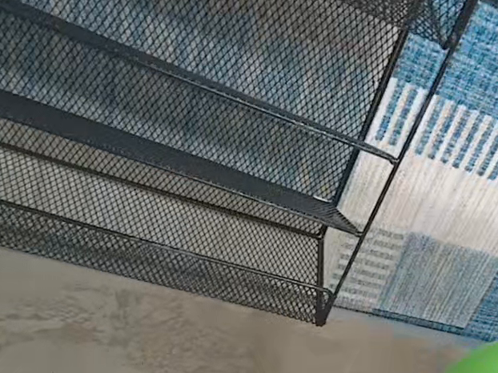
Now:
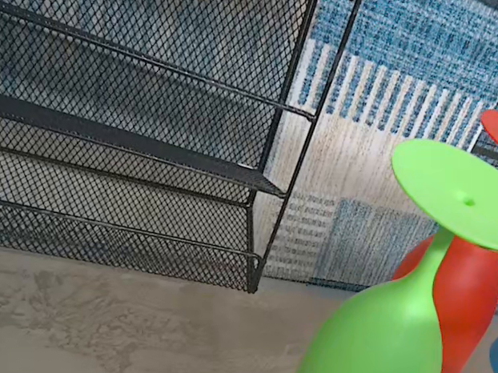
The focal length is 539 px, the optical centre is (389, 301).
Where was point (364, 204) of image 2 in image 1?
[433, 240]
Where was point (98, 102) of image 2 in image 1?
[187, 133]
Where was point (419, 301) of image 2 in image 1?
moved
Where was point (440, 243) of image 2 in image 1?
moved
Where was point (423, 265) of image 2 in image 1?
moved
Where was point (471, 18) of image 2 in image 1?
out of view
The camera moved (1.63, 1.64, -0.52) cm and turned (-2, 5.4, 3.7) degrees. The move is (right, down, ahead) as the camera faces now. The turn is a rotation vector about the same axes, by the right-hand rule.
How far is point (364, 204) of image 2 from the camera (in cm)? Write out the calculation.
Match in image 1: (433, 240)
Lens distortion: small, but non-square pixels can throw off triangulation
Depth ≈ 63.4 cm
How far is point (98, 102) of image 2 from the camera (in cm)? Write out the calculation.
Match in image 1: (187, 133)
Lens distortion: small, but non-square pixels can throw off triangulation
Depth ≈ 48.2 cm
